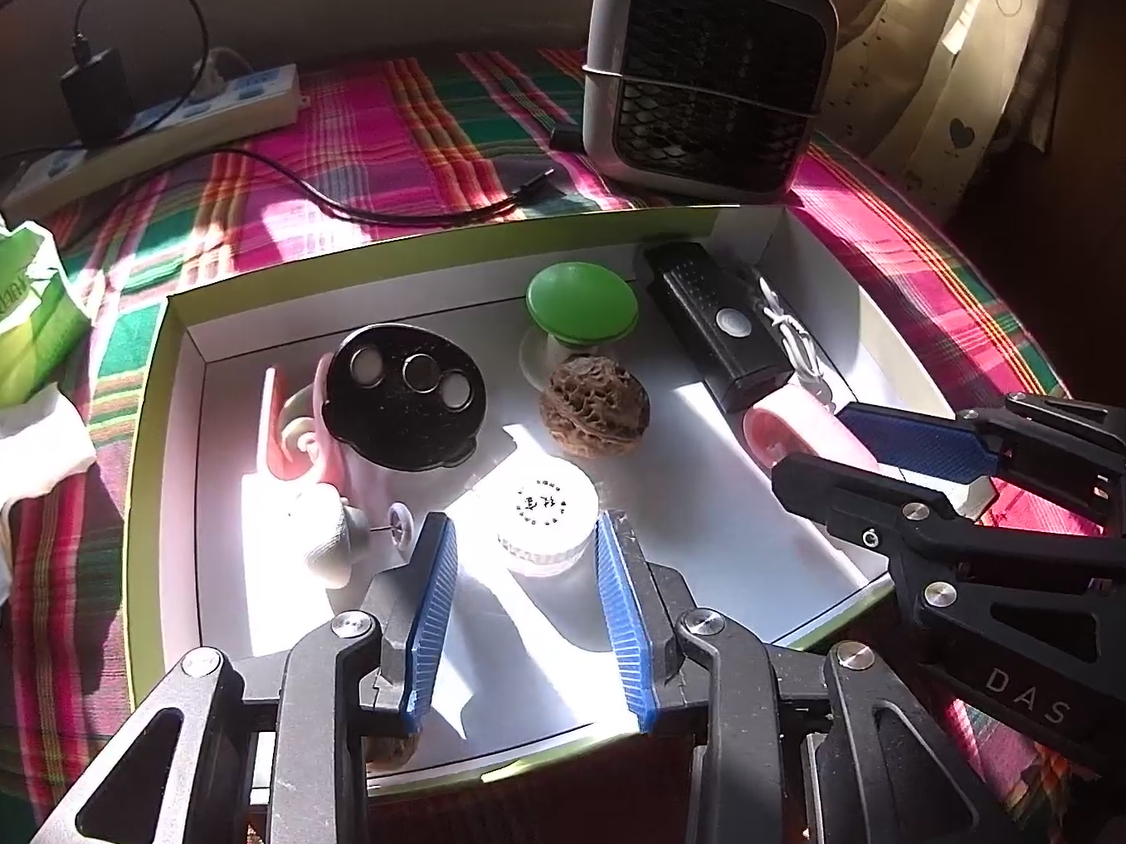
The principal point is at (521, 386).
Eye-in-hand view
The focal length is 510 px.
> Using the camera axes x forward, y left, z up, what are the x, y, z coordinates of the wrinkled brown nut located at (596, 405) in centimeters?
(13.4, -1.9, -0.3)
